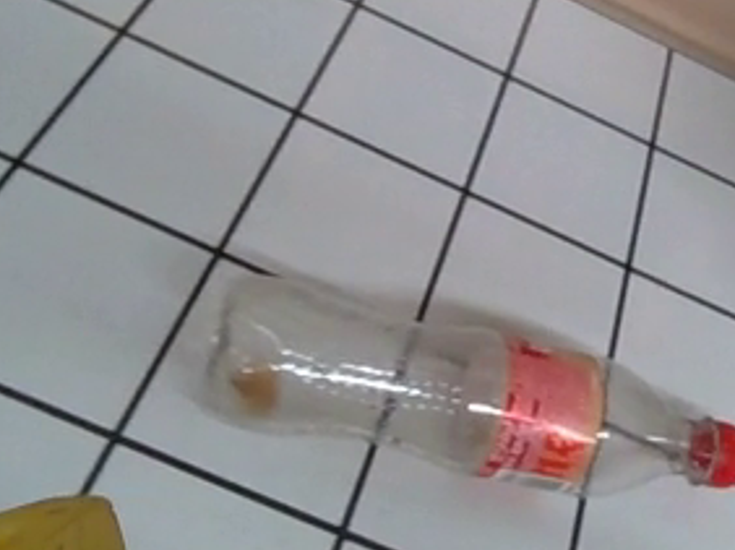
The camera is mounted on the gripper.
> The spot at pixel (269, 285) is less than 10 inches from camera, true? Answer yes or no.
No.
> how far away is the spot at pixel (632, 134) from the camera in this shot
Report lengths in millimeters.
It's 619 millimeters away.
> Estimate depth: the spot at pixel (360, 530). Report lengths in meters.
Its depth is about 0.442 meters.
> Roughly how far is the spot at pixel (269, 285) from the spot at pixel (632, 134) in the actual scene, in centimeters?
They're about 28.0 centimeters apart.
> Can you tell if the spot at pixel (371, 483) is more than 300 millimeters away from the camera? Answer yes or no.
Yes.
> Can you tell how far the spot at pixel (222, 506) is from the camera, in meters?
Around 0.433 meters.
